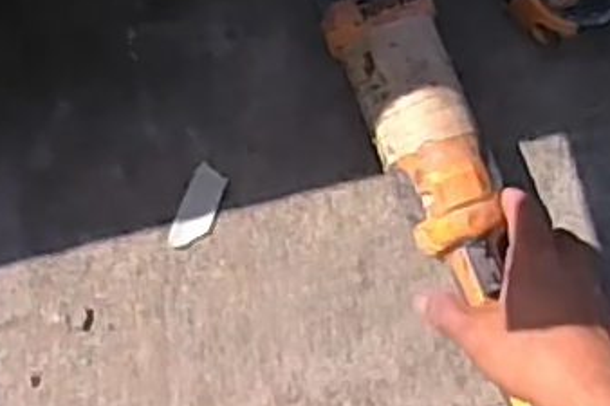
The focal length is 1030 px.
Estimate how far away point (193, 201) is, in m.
0.705
